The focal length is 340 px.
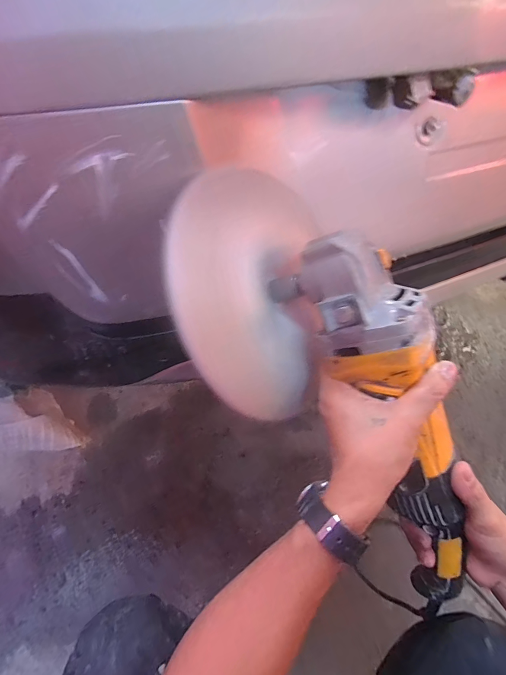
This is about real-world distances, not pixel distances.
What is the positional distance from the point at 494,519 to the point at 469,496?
0.096 ft

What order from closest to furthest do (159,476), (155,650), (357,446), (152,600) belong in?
(357,446) → (155,650) → (152,600) → (159,476)

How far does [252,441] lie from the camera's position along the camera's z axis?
2.901 feet

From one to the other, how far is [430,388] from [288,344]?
0.125m

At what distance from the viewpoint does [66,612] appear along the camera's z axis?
65.2 cm

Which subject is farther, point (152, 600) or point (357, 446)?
point (152, 600)

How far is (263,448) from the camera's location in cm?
86.0

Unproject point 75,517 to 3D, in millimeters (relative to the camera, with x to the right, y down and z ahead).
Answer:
(-403, 408, 779)

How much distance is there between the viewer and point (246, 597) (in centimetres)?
26.4

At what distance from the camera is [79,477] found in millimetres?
842

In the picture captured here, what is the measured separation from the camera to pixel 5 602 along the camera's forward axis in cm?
66.5

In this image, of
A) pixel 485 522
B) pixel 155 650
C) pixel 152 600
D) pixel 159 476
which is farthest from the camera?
pixel 159 476

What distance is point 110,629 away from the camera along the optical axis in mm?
359

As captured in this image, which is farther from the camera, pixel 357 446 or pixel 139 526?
pixel 139 526

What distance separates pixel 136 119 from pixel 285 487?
0.743 meters

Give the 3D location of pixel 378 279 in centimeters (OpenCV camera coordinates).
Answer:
(10.5, -4.9, 28.7)

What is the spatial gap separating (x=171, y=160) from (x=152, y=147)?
0.017 metres

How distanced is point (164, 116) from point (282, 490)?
74.1 cm

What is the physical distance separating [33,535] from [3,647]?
0.183m

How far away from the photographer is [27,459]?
861 millimetres

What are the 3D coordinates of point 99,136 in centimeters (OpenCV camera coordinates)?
(-11.9, -15.6, 26.7)

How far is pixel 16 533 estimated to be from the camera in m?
0.745

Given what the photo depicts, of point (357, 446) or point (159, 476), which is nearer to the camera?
point (357, 446)
